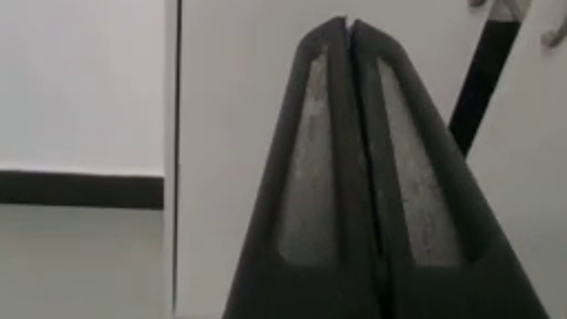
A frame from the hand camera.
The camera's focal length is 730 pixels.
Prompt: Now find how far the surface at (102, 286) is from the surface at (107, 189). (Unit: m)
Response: Close to 0.163 m.

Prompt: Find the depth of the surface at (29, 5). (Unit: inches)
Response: Roughly 38.5 in.

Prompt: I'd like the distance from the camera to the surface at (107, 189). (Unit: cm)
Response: Estimated at 125.3 cm.

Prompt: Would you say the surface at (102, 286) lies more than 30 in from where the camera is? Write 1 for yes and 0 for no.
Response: 1

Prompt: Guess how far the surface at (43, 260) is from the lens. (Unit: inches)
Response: Approximately 48.0 in.

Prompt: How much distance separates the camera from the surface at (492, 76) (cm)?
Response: About 73.6 cm.

